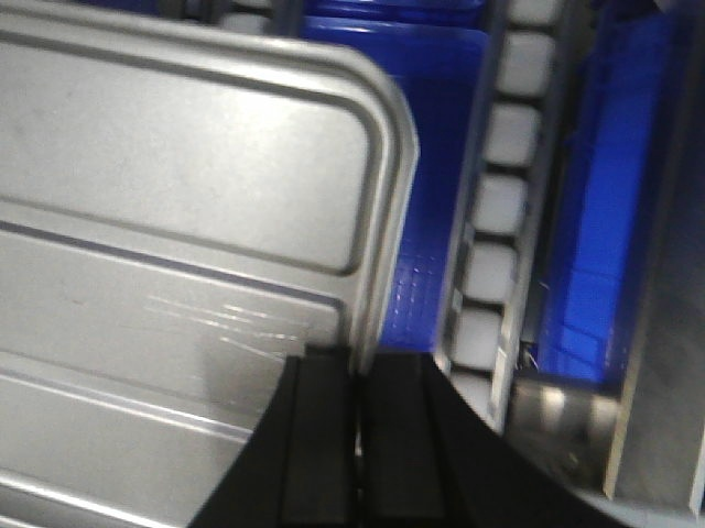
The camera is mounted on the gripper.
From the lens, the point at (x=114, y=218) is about 12.7 centimeters away.
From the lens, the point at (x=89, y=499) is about 14.3 centimeters away.
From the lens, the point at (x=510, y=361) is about 28.3 centimeters away.
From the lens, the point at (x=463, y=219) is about 28.8 centimeters away.
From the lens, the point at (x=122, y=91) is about 12.1 centimeters away.
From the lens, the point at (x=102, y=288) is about 13.2 centimeters away.
